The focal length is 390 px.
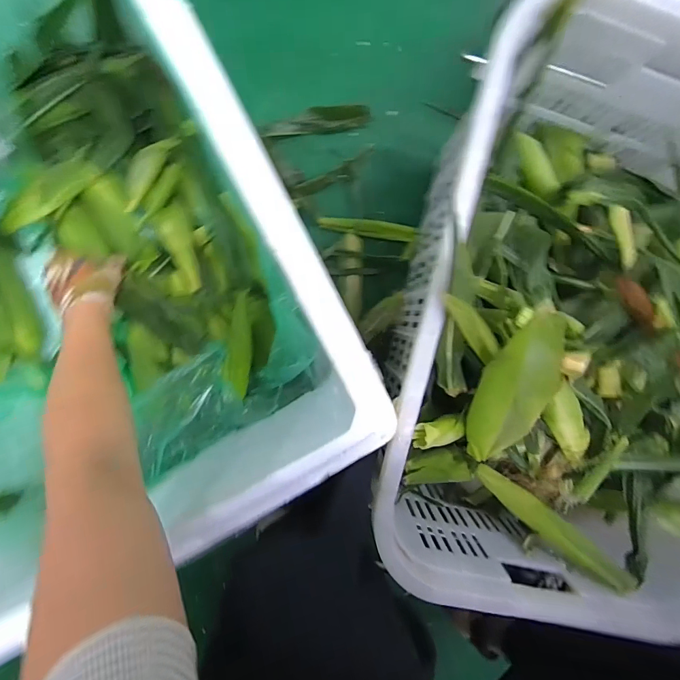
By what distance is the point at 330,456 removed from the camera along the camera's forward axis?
0.35 meters

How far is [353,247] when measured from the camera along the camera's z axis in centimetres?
64.3

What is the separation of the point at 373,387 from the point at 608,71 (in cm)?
47.3

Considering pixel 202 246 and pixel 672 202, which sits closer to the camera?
pixel 672 202

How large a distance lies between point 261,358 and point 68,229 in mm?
306

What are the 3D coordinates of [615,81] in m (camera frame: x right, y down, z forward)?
(0.327, -0.306, 0.468)

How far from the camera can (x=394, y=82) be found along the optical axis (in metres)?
0.64

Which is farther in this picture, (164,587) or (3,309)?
(3,309)

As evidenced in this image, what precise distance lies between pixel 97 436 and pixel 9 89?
40.7cm

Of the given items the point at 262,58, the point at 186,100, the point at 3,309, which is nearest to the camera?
the point at 186,100

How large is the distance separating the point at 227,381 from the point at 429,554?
0.32 meters

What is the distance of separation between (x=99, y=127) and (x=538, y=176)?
0.59 m

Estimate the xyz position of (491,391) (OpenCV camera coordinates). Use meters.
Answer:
(0.154, 0.052, 0.401)

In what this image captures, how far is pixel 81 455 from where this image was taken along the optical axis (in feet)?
0.95

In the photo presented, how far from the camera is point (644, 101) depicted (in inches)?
18.78

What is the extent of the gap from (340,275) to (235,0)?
17.52 inches

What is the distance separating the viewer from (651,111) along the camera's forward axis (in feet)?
1.58

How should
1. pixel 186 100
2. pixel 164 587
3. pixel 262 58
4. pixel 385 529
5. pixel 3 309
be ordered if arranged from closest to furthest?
pixel 164 587 → pixel 186 100 → pixel 385 529 → pixel 3 309 → pixel 262 58

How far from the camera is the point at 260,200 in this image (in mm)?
327

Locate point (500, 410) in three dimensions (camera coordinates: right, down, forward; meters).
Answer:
(0.169, 0.074, 0.413)

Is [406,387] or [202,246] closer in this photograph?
[406,387]

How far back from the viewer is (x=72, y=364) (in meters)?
0.34

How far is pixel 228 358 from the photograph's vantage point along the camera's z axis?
1.757 feet
